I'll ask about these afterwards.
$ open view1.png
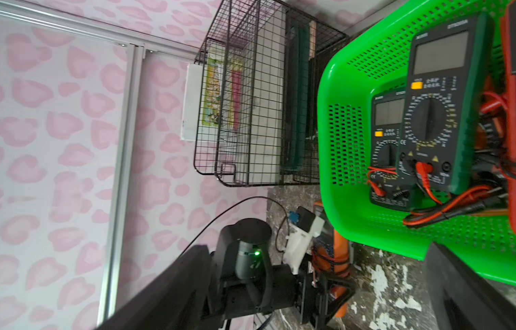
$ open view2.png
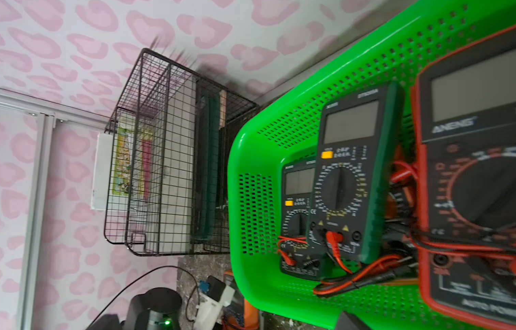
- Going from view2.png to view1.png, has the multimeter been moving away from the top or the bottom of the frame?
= the bottom
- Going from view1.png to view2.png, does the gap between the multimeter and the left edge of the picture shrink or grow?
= shrink
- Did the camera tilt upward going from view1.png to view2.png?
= yes
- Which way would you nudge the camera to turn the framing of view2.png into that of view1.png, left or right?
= left
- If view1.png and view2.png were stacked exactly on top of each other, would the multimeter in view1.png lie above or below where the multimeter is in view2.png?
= above
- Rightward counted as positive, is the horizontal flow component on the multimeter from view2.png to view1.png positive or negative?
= positive
